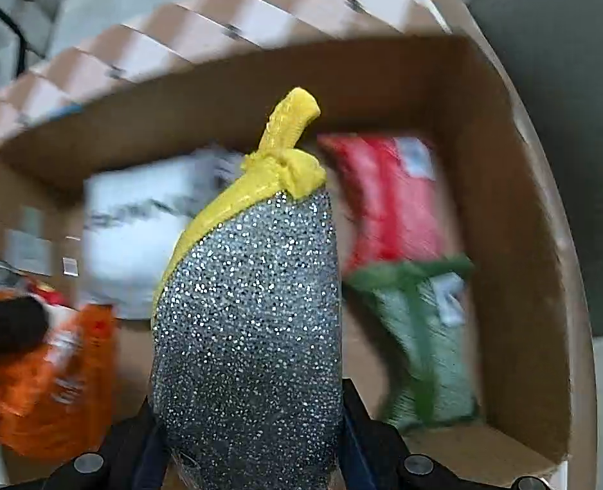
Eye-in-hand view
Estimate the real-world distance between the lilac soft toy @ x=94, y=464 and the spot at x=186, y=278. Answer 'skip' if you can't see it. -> skip
Where in the image can you see a scrub sponge? Answer 'skip' if you can't see it. -> x=256, y=364
